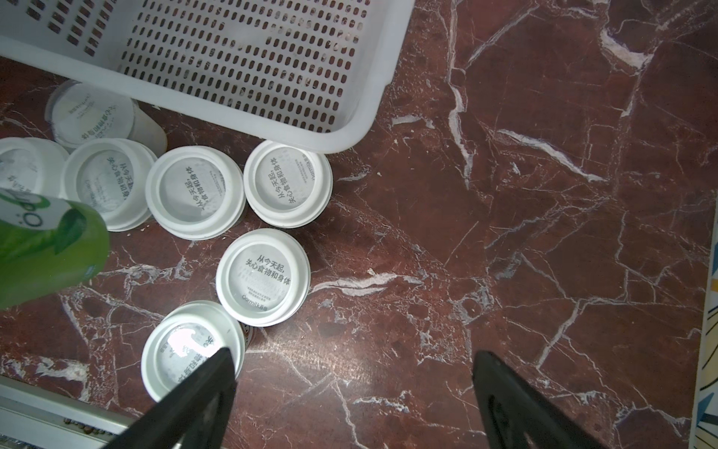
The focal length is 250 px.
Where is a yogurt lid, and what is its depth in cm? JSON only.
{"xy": [263, 270], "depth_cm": 20.2}
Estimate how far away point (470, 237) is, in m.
0.28
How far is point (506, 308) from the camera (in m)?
0.27
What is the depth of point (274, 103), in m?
0.29
